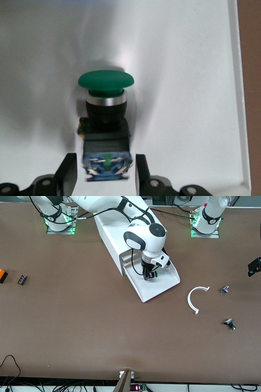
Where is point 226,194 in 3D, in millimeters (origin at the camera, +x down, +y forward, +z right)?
(96, 216, 96)

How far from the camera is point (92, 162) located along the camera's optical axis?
0.476 feet

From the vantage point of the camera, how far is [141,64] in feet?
0.562

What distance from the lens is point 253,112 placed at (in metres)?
0.244

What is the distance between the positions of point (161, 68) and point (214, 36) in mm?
52

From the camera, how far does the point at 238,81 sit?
0.194 m

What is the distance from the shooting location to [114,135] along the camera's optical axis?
14.5cm

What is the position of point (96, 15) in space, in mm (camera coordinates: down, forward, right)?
(-62, 154, -26)

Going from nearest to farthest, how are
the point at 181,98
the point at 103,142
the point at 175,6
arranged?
the point at 103,142
the point at 175,6
the point at 181,98

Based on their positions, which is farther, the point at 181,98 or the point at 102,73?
the point at 181,98

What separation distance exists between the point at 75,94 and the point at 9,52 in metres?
0.058

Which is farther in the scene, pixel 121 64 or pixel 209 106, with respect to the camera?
pixel 209 106

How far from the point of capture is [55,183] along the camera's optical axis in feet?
0.382

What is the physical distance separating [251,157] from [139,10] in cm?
23.4

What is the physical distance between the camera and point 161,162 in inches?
7.90

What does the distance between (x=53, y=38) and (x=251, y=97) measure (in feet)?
0.693

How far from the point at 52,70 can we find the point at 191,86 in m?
0.116

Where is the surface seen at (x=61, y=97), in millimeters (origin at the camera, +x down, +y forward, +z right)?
(0, 166, -55)

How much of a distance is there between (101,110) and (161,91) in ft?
0.206

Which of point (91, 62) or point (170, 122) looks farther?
point (170, 122)

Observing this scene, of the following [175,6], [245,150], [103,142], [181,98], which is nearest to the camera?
[103,142]

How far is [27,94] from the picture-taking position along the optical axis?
6.27 inches

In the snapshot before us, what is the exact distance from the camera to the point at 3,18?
0.142m
